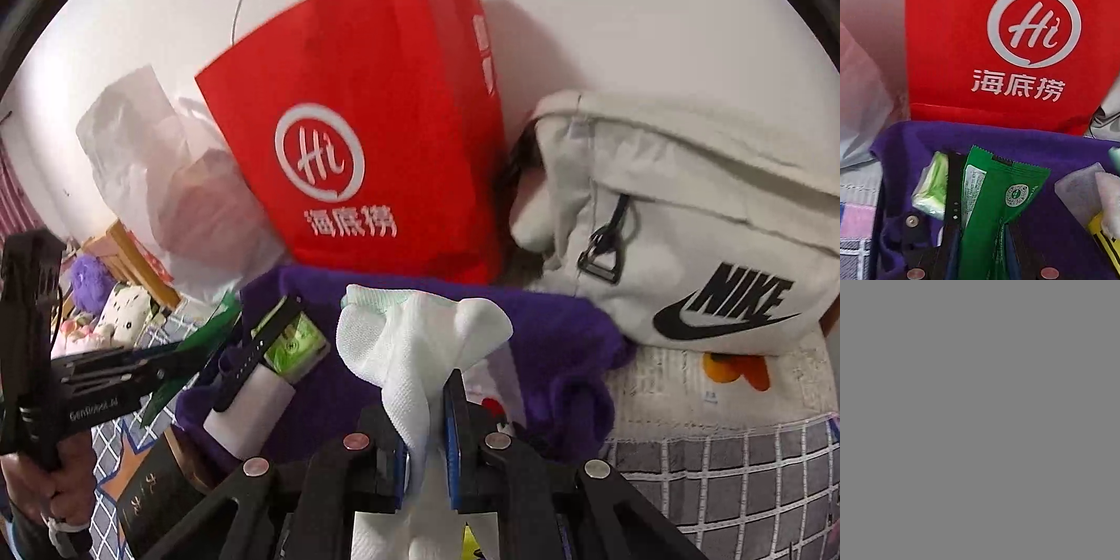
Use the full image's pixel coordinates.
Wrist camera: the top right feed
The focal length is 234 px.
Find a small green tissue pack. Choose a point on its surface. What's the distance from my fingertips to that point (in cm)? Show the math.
Where the fingertips would meet: at (980, 231), depth ≈ 13.1 cm
Small green tissue pack: at (930, 190), depth ≈ 20.1 cm
Forward = object depth - fingertip depth = 20.1 - 13.1 = 7.0 cm
Right of the fingertips ≈ -4.4 cm
Down from the fingertips ≈ -1.8 cm
Straight-line distance = sqrt(forward^2 + right^2 + down^2) = sqrt(7.0^2 + (-4.4)^2 + (-1.8)^2) = 8.5 cm
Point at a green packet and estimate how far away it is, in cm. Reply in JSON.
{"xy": [993, 229], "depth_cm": 11.3}
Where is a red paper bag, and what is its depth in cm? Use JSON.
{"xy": [1023, 32], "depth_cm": 17.7}
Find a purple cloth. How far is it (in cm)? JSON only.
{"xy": [1046, 210], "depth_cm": 24.4}
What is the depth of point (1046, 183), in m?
0.26
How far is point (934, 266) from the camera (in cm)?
8.4
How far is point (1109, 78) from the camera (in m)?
0.22
